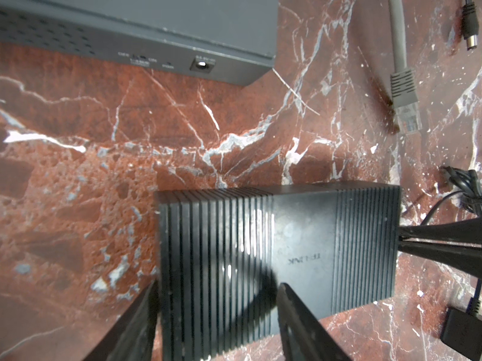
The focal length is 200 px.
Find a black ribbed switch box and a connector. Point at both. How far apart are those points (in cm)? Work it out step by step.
Black ribbed switch box: at (312, 237), depth ≈ 10.1 cm
Connector: at (404, 97), depth ≈ 14.0 cm
Gap across the image ≈ 11.5 cm
Depth gap = 14.0 - 10.1 = 3.9 cm
Distance = √(gap across the image² + depth gap²) = √(11.5² + 3.9²) = 12.1 cm
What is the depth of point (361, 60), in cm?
13.8
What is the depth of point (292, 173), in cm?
12.6
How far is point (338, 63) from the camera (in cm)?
13.1
